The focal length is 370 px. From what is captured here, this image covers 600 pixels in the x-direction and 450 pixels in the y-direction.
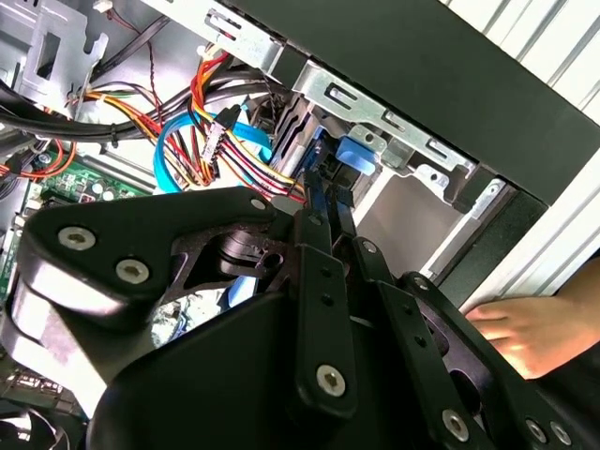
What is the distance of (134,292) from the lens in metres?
0.065

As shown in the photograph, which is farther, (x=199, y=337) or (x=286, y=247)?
(x=286, y=247)

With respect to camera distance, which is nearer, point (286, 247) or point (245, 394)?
point (245, 394)

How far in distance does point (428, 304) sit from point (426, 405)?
47 millimetres

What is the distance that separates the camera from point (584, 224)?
38.1 centimetres

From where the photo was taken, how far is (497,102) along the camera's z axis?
0.138 m

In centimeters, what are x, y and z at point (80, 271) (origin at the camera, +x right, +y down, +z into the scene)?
(-3.7, 0.8, 6.3)

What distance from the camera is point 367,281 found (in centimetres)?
10.7

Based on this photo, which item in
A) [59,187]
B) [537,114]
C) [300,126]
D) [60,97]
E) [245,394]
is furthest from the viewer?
[59,187]

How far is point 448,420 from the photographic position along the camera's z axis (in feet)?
0.217

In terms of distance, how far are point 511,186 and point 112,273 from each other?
156 mm

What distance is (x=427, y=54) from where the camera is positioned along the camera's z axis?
0.129 m

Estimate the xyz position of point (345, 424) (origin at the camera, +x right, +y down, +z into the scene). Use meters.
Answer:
(0.008, 0.033, 0.061)

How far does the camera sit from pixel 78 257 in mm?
65

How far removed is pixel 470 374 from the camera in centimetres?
9.4

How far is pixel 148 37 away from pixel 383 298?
0.251m

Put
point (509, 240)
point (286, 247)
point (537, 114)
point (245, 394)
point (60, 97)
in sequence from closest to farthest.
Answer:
1. point (245, 394)
2. point (286, 247)
3. point (537, 114)
4. point (509, 240)
5. point (60, 97)

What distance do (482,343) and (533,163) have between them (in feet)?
0.291

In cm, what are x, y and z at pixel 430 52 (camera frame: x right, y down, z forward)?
(4.6, -6.0, 12.8)

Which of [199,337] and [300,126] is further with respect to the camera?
[300,126]

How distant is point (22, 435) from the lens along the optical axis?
320 millimetres

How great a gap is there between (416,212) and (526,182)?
0.087 m

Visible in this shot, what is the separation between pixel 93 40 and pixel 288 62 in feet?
0.520
